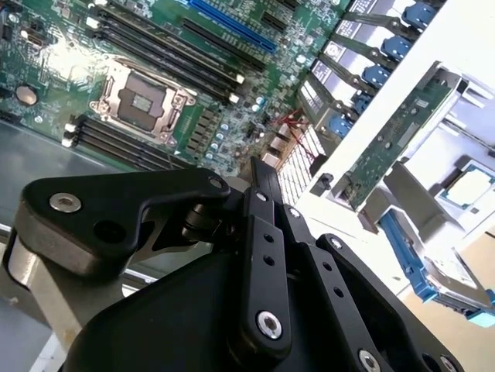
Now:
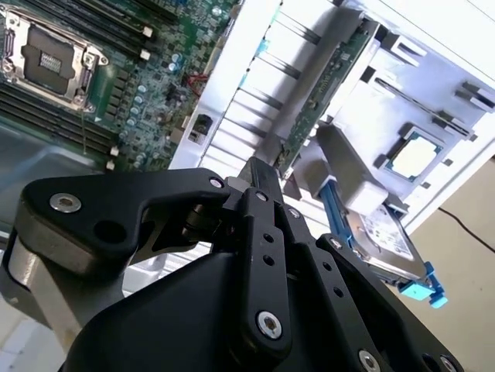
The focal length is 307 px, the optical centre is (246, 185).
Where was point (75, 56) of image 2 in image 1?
[166, 98]
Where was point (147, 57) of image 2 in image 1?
[236, 100]
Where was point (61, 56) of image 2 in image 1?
[153, 97]
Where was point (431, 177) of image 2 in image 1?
[480, 204]
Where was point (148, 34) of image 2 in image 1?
[240, 81]
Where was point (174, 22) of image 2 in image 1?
[262, 70]
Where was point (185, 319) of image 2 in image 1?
on the gripper
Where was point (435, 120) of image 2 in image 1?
[491, 153]
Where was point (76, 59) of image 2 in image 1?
[167, 100]
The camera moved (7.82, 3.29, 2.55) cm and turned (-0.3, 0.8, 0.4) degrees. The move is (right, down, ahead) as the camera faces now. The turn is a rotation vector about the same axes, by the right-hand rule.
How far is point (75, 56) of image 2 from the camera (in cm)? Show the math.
Match in image 1: (166, 98)
Lens distortion: small
Corrected for the turn = (166, 98) rotated by (0.3, -0.8, -0.4) degrees = (161, 97)
Disparity in x = 161 - 75 = 86 px
Pixels from centre = 161 - 246 = -85 px
Depth = (focal length × move right - pixels from centre × move ahead) / disparity = (307 × 7.82 - (-85) × 2.55) / 86 = (2400.74 - (-216.75)) / 86 = 2617.49 / 86 = 30.4 cm
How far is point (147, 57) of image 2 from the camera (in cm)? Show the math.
Match in image 1: (236, 100)
Lens distortion: small
Corrected for the turn = (236, 100) rotated by (0.3, -0.8, -0.4) degrees = (231, 98)
Disparity in x = 231 - 147 = 84 px
Pixels from centre = 231 - 246 = -15 px
Depth = (focal length × move right - pixels from centre × move ahead) / disparity = (307 × 7.82 - (-15) × 2.55) / 84 = (2400.74 - (-38.25)) / 84 = 2438.99 / 84 = 29.0 cm
